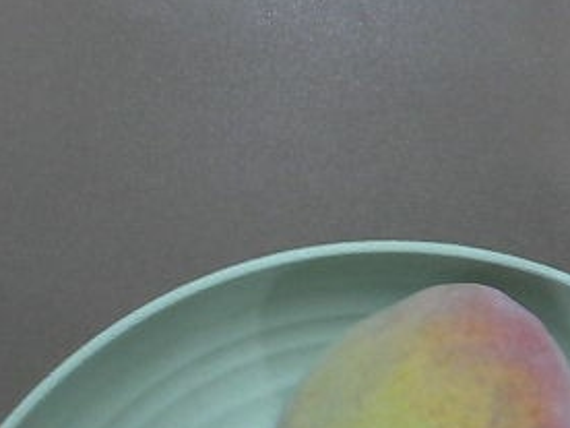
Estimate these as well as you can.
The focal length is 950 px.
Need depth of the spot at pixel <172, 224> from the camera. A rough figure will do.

Approx. 25 centimeters

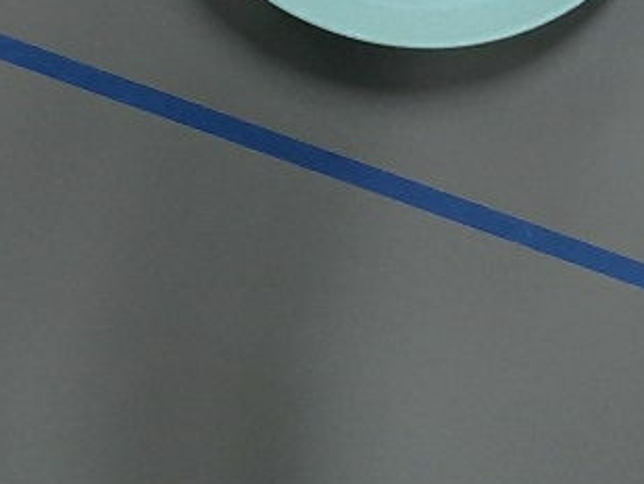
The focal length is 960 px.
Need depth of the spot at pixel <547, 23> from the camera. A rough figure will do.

Approx. 40 centimeters

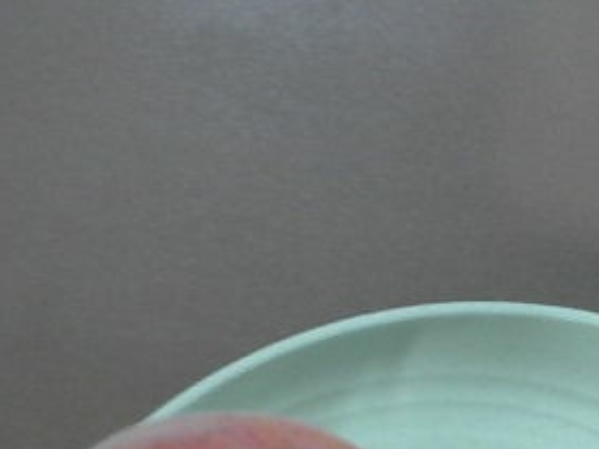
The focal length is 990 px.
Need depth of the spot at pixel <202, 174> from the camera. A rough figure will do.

Approx. 24 centimeters

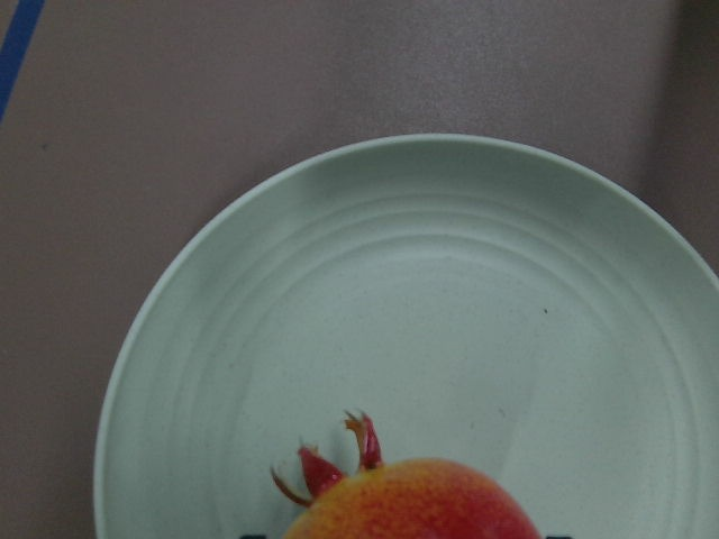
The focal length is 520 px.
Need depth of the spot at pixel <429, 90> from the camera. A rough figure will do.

Approx. 21 centimeters

